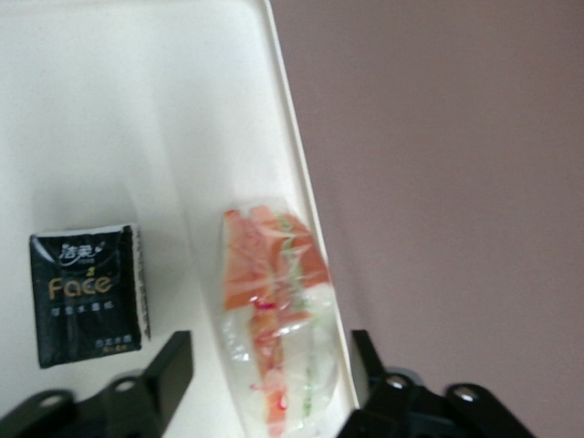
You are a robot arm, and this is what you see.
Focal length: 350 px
The end effector reaches the tray located at column 147, row 113 with its fingertips after moving 0.09 meters to the left, 0.11 meters up and 0.09 meters forward.
